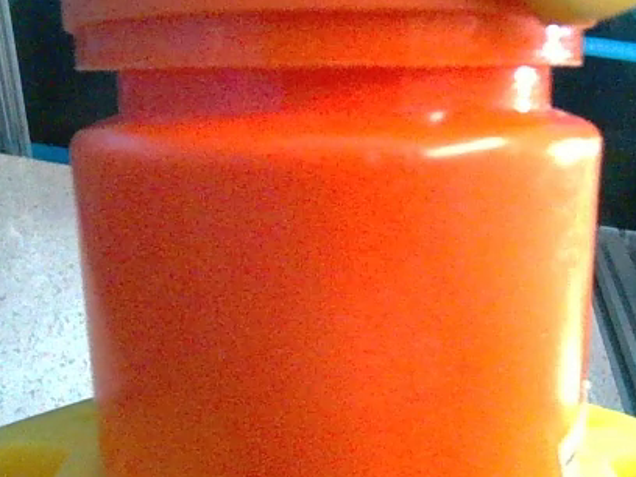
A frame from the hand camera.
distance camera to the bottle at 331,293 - 0.04 metres.
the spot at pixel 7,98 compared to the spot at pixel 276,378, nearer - The spot at pixel 276,378.
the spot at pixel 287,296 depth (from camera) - 0.04 metres.
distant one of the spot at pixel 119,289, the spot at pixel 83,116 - The spot at pixel 83,116.
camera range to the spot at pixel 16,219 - 0.63 metres.
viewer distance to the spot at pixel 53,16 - 0.70 metres.
